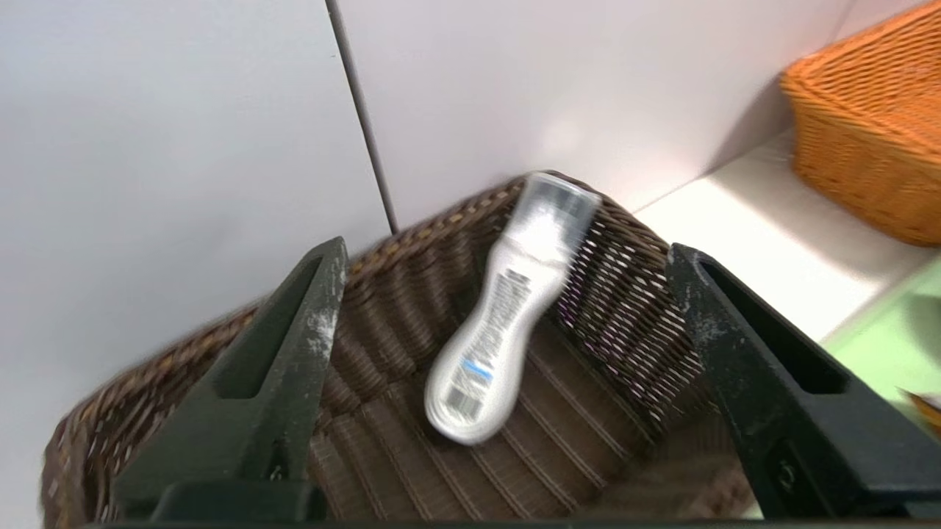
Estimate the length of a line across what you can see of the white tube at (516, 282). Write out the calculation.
Actual span: about 15.2 cm
Opposite edges: (451, 438), (560, 179)
Apparent span = sqrt((560 - 451)^2 + (438 - 179)^2) = 281 px
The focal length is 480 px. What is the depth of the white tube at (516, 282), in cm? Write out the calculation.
Depth = focal length * actual span / apparent span = 480 * 15.2 / 281 = 26.0 cm
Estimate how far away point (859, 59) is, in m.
0.41
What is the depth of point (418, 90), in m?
0.22
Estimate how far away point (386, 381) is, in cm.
31.4
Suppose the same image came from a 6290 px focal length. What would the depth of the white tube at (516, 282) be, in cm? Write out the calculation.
Depth = focal length * actual span / apparent span = 6290 * 15.2 / 281 = 340.2 cm
